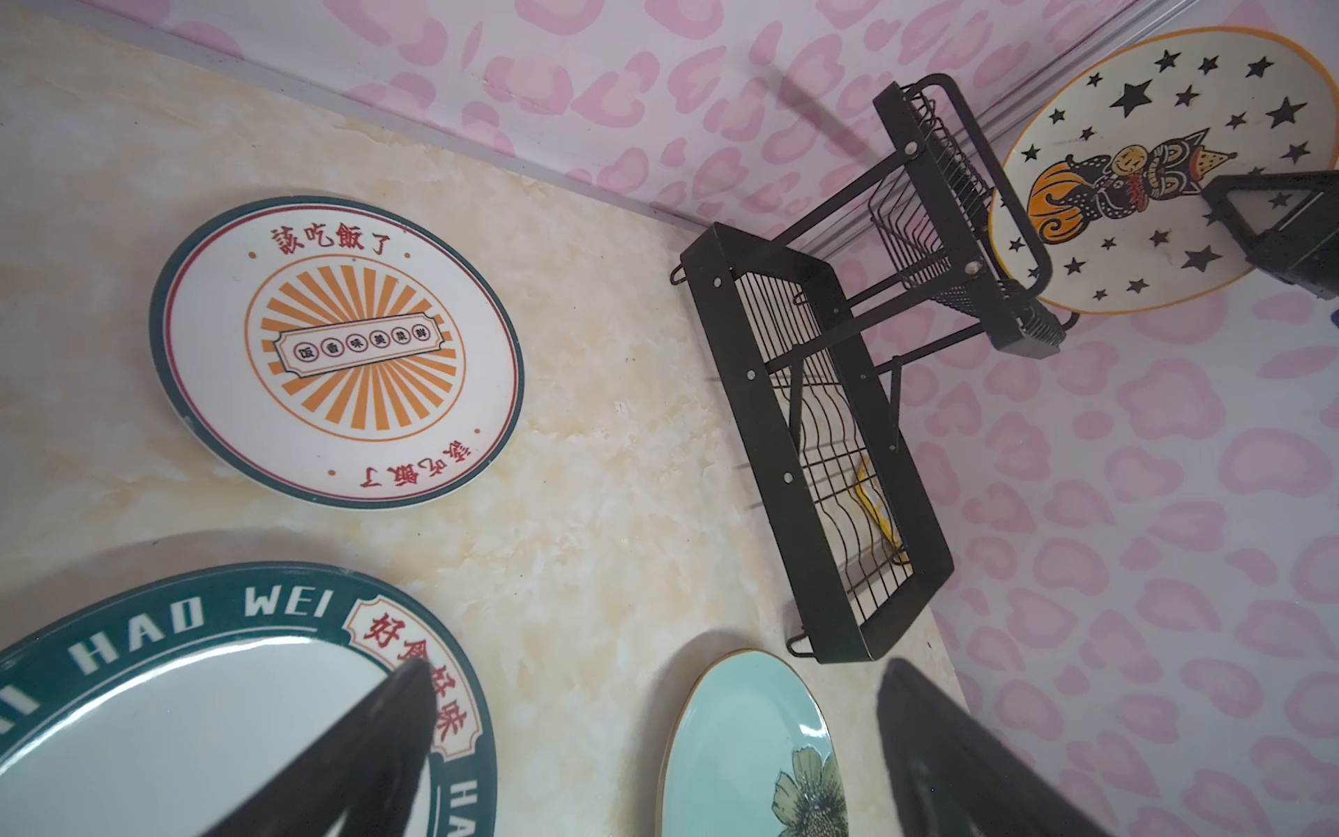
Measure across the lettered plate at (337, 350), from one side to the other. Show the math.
Real size ≈ 17.6 cm
Edge pixels: (284, 492), (389, 213)
Apparent size = √((389 − 284)² + (492 − 213)²) = 298 px
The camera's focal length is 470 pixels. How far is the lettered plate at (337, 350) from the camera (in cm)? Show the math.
Distance = focal length × real size / apparent size = 470 × 17.6 / 298 = 27.8 cm
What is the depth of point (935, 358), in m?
0.695
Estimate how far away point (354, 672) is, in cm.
22.0
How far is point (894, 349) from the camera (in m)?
0.735
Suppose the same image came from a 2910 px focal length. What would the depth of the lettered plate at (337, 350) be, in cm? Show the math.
Distance = focal length × real size / apparent size = 2910 × 17.6 / 298 = 171.9 cm
